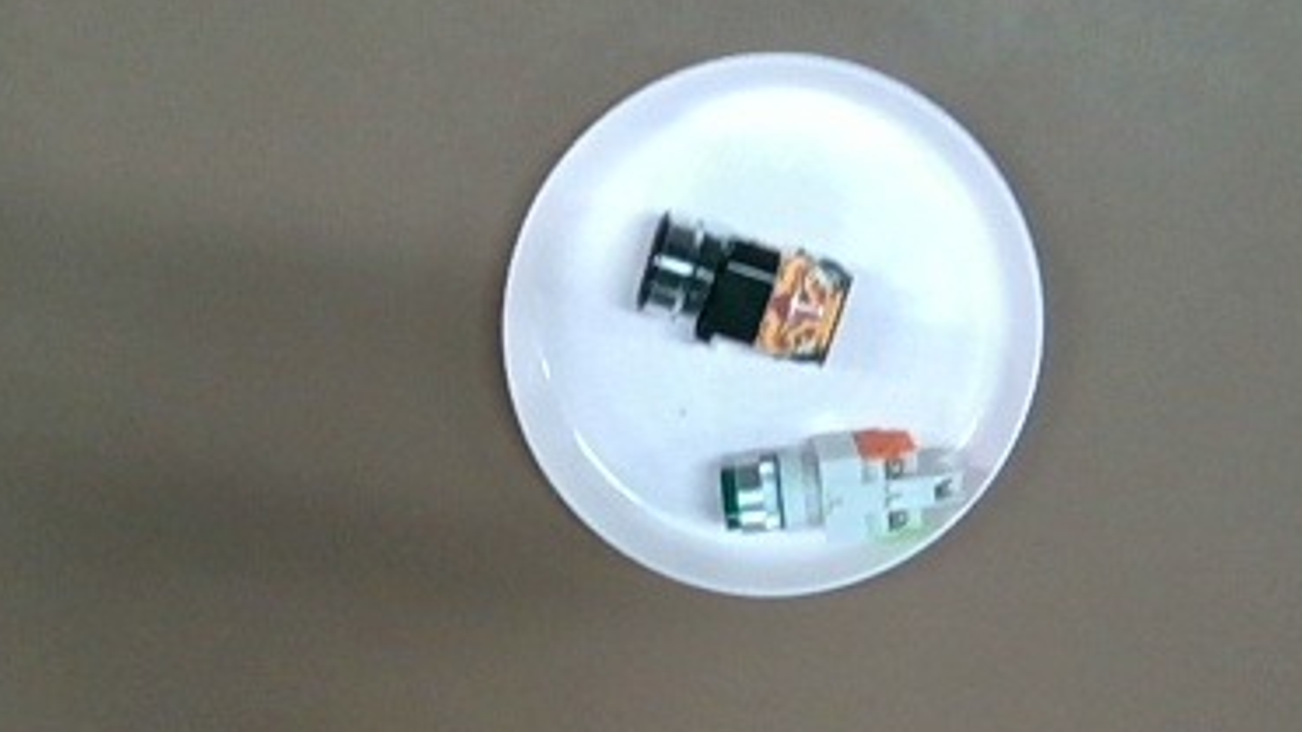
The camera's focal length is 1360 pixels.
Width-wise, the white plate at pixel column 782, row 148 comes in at 18.4 centimeters.
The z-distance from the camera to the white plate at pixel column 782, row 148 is 45.4 centimeters.
